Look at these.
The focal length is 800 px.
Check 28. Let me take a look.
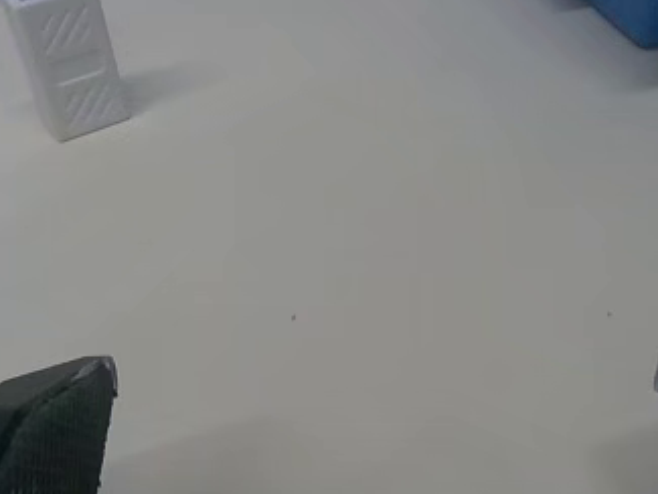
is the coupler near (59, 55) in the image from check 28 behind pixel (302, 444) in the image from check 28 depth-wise Yes.
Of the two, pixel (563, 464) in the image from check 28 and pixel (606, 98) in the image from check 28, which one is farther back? Pixel (606, 98) in the image from check 28.
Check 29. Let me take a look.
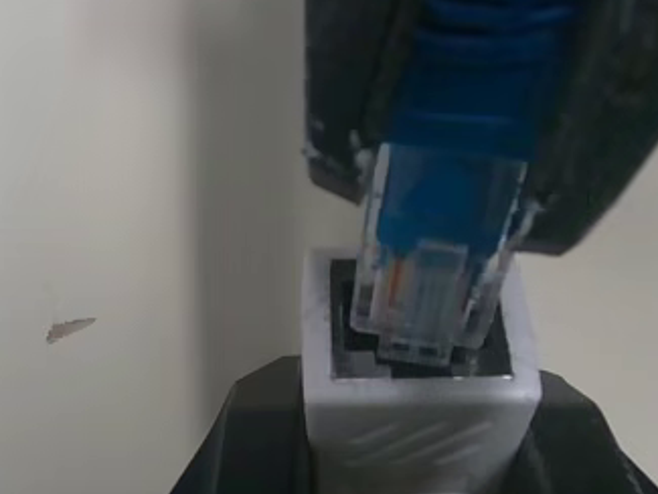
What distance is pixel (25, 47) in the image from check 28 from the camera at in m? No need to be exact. 0.19 metres.
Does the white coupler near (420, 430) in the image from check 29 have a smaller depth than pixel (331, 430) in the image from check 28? Yes.
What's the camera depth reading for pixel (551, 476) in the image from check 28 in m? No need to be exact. 0.11 metres.
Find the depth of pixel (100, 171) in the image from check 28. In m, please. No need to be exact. 0.19 metres.
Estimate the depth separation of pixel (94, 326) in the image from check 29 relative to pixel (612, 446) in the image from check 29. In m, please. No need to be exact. 0.04 metres.
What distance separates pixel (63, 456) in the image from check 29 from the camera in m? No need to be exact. 0.10 metres.
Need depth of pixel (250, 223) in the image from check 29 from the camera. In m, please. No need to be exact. 0.12 metres.
